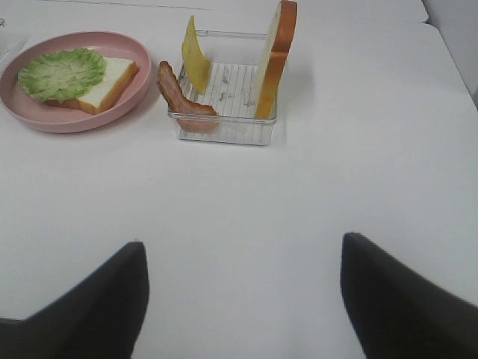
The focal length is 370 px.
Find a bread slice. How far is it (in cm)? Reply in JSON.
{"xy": [100, 99], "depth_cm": 49.1}
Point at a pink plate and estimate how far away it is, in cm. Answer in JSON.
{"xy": [39, 116], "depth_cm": 49.4}
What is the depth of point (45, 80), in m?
0.510
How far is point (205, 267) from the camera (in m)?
0.367
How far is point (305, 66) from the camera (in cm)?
57.7
